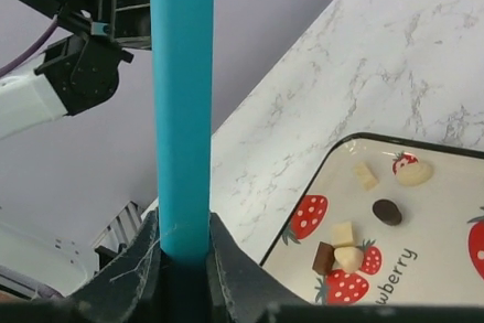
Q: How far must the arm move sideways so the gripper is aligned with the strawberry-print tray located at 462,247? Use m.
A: Something like 0.270 m right.
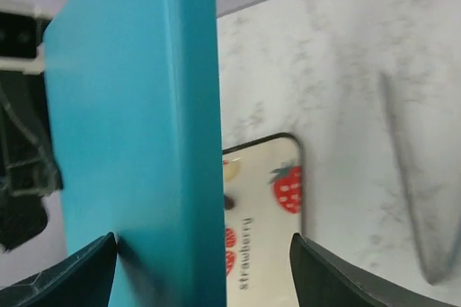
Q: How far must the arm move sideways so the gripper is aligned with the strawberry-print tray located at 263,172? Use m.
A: Something like 0.093 m right.
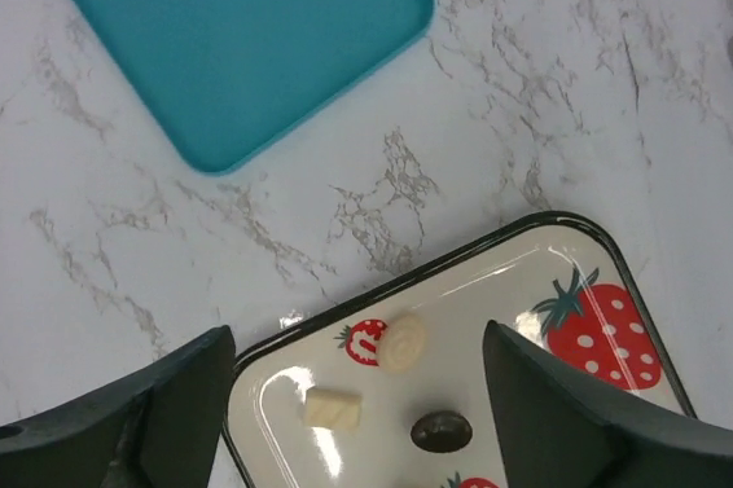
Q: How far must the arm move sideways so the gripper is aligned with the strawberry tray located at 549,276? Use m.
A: Something like 0.118 m right.
